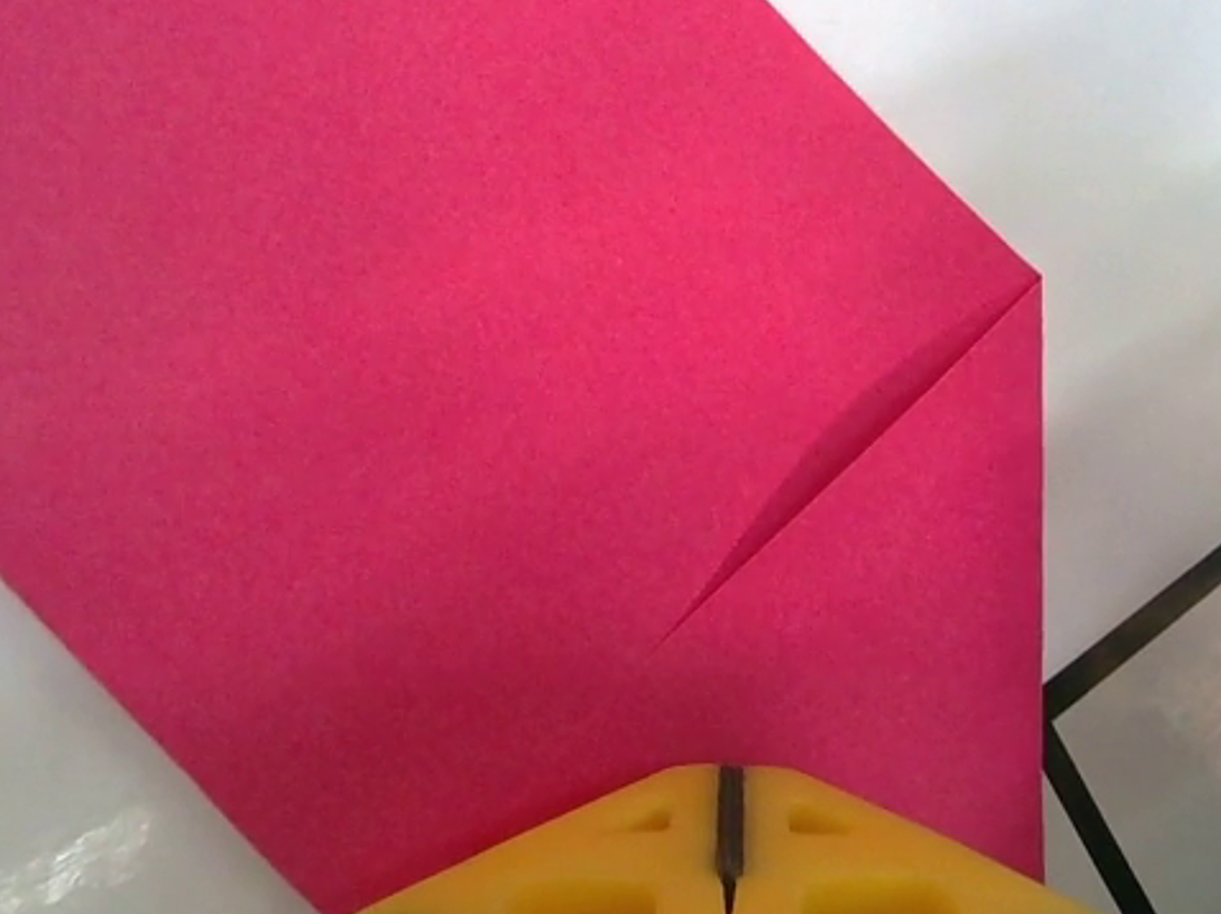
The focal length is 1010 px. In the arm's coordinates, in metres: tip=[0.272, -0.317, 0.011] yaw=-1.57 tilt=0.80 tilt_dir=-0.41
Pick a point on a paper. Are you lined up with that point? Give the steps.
Paper: at (415, 269)
Spot straight below the gripper: (720, 818)
Offset right in the picture ≈ -0.032 m
Offset up in the picture ≈ 0.051 m
Picture right, in the arm's axes = (cos(yaw), sin(yaw)) = (cos(-1.57), sin(-1.57)) = (0.001, -1.000)
Picture up, in the arm's axes = (-sin(yaw), cos(yaw)) = (1.000, 0.001)
Move = offset right × picture right + offset up × picture up = -0.032 × (0.001, -1.000) + 0.051 × (1.000, 0.001) = (0.051, 0.032) m
New position = tip + move = (0.272, -0.317) + (0.051, 0.032) = (0.323, -0.285) m
Distance to move = √(0.051² + 0.032²) = 0.060 m
Lined up (within 0.02 m)? 0.060 ≥ 0.02, so no
